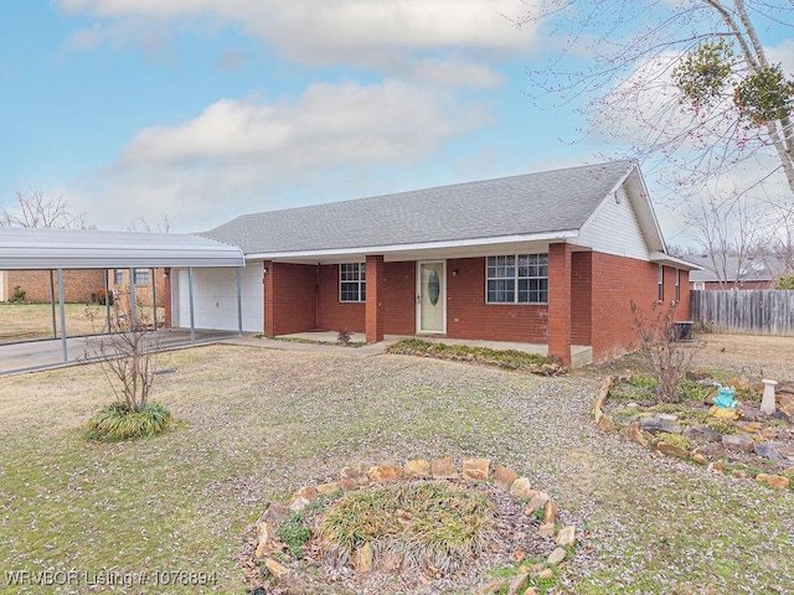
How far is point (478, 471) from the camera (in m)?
4.445
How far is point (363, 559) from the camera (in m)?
3.166
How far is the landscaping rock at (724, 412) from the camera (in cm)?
608.4
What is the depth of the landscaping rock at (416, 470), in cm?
448.4
